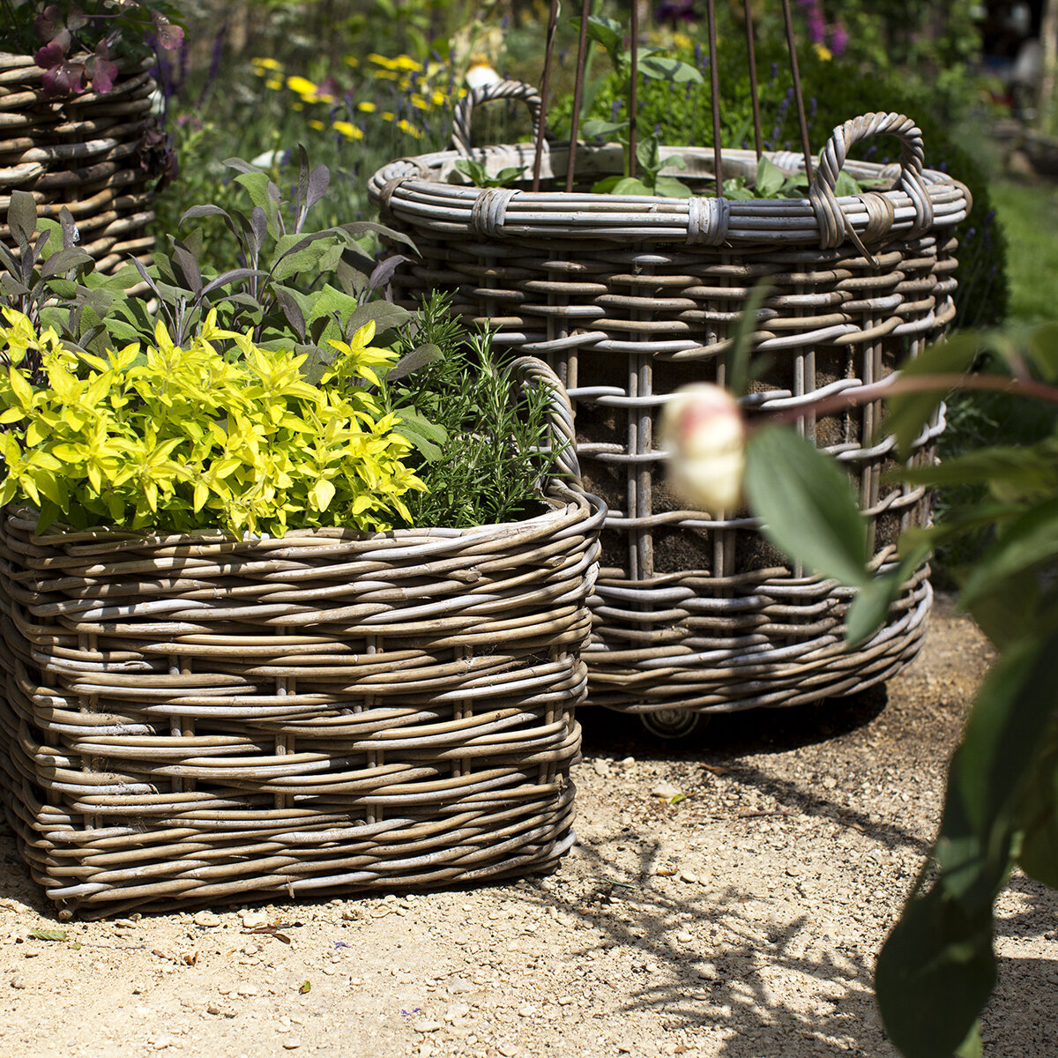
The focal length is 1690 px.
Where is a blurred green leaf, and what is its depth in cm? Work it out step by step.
Pixel: (806, 504)
Edges: (756, 430), (861, 585)
Size in the image = √((861 - 756)² + (585 - 430)²) = 187 px
True size ≈ 10.7 cm
Depth = focal length · true size / size in the image = 1690 · 10.7 / 187 = 96.7 cm
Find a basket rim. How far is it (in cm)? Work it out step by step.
Pixel: (655, 215)
Edges: (371, 194), (968, 211)
Size in the image = √((968 - 371)² + (211 - 194)²) = 597 px
True size ≈ 58.9 cm
Depth = focal length · true size / size in the image = 1690 · 58.9 / 597 = 166.7 cm
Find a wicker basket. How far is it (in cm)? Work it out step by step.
Pixel: (671, 337)
Edges: (527, 86), (823, 696)
Size in the image = √((823 - 527)² + (696 - 86)²) = 678 px
True size ≈ 69.5 cm
Depth = focal length · true size / size in the image = 1690 · 69.5 / 678 = 173.2 cm
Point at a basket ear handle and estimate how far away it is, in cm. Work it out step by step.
Pixel: (871, 200)
Edges: (829, 249), (908, 117)
Size in the image = √((908 - 829)² + (249 - 117)²) = 154 px
True size ≈ 15.1 cm
Depth = focal length · true size / size in the image = 1690 · 15.1 / 154 = 165.7 cm
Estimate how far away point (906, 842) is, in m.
1.704
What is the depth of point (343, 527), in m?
1.508
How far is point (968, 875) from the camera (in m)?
1.021
